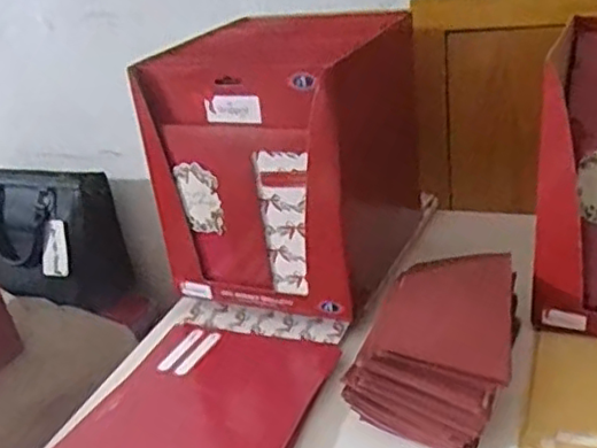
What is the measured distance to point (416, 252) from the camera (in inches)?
32.17

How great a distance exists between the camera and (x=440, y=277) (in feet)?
2.024

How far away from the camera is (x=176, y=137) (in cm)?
66.2

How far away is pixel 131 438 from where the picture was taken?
0.647m

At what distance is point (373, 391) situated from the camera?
53.4 centimetres

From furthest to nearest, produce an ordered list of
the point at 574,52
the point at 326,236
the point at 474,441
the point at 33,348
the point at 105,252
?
1. the point at 105,252
2. the point at 33,348
3. the point at 574,52
4. the point at 326,236
5. the point at 474,441

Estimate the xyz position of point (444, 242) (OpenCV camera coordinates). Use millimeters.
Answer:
(172, 22, 838)

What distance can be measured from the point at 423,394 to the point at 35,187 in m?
0.756

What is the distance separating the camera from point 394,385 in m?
0.527

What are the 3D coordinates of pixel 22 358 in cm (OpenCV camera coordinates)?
(-35.1, 17.2, 90.0)

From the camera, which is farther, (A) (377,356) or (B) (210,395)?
(B) (210,395)

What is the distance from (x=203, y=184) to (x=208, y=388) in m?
0.201

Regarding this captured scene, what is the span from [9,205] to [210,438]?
1.923 ft

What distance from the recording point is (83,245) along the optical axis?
3.506ft

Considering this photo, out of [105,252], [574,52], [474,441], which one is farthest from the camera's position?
[105,252]

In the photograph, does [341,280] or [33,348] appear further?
[33,348]

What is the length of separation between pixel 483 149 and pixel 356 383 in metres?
0.440

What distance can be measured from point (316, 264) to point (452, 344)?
16.4 cm

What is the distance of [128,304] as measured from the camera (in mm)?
1098

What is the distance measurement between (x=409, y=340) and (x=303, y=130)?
0.637ft

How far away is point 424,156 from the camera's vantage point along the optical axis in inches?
35.38

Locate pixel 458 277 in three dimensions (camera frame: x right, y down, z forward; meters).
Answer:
(0.139, 0.046, 0.619)

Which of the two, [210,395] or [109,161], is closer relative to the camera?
[210,395]
